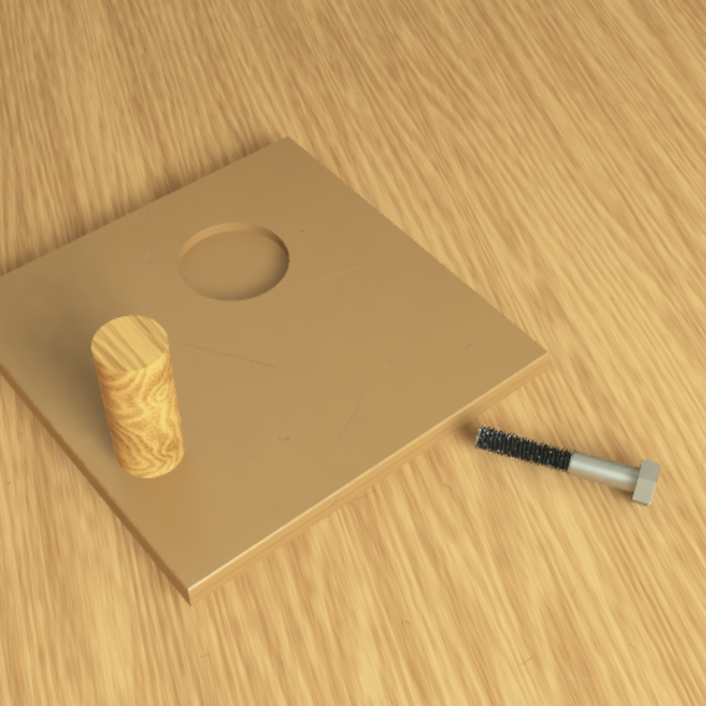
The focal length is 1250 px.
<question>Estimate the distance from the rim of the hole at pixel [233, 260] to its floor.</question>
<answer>0.4 centimetres</answer>
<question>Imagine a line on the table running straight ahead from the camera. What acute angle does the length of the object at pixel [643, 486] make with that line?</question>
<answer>71 deg</answer>
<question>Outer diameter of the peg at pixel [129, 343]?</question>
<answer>2.0 centimetres</answer>
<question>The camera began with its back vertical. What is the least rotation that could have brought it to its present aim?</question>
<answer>49 deg</answer>
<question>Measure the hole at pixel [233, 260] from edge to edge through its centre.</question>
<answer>3.8 centimetres</answer>
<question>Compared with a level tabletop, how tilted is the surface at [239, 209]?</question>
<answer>0 deg</answer>
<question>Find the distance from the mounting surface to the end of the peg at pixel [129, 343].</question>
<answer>4.8 centimetres</answer>
